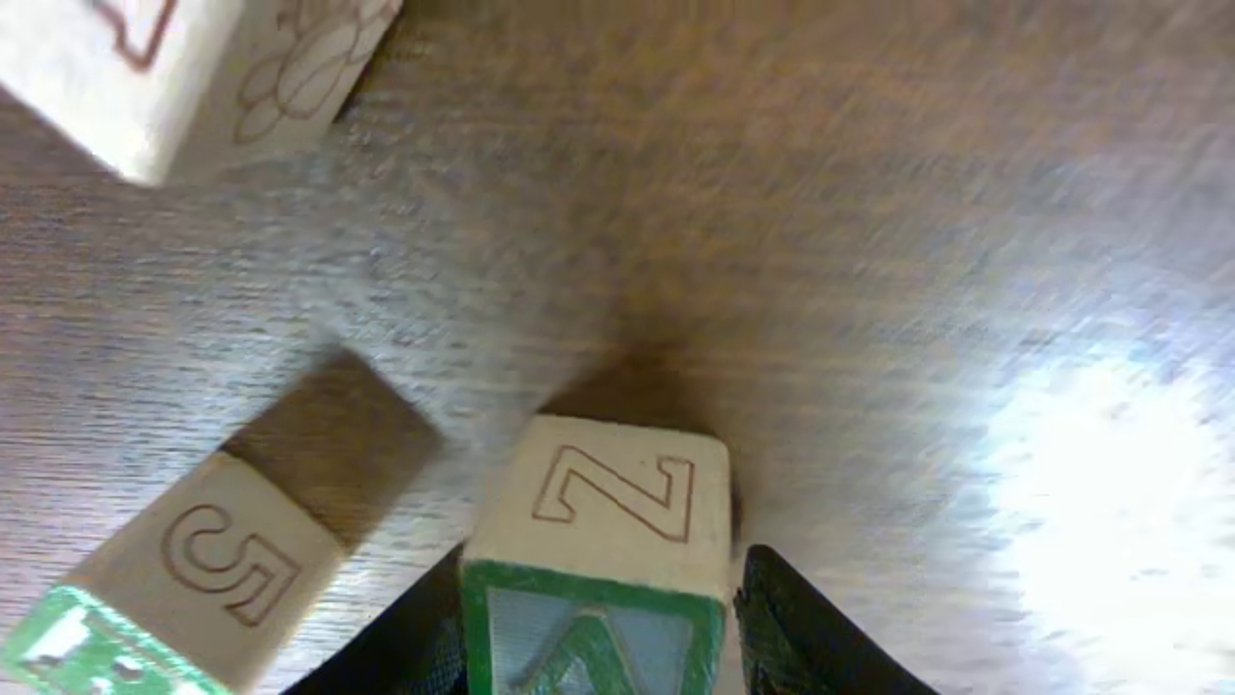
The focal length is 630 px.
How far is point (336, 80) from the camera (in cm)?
7.1
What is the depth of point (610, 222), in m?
0.08
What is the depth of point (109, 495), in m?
0.12
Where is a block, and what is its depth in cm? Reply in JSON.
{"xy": [593, 582], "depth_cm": 6.8}
